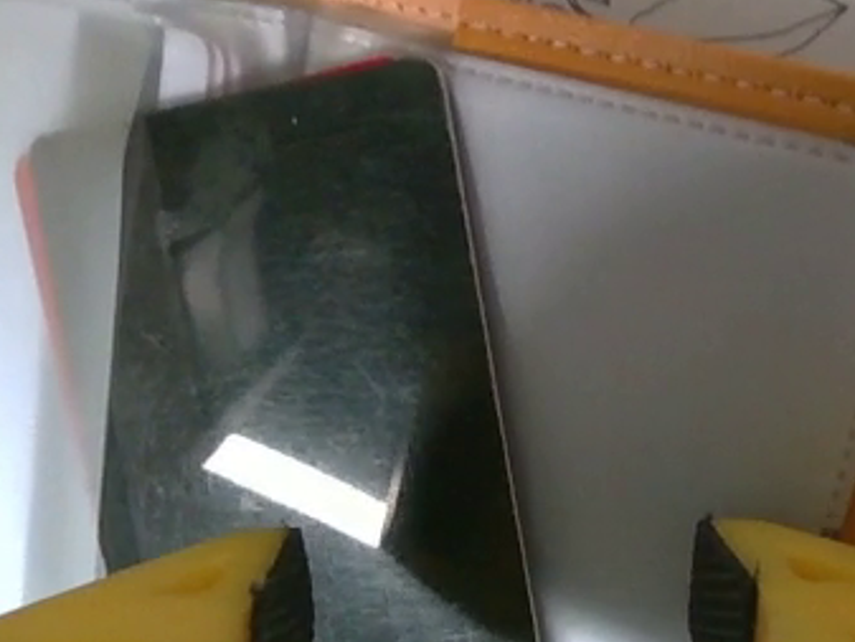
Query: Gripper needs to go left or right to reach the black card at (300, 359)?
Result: To reach the black card at (300, 359), the hand has to go left.
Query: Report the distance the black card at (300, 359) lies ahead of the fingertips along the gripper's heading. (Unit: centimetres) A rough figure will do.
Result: In the pointing direction, the distance still to close between the jaws and the black card at (300, 359) is 2 centimetres.
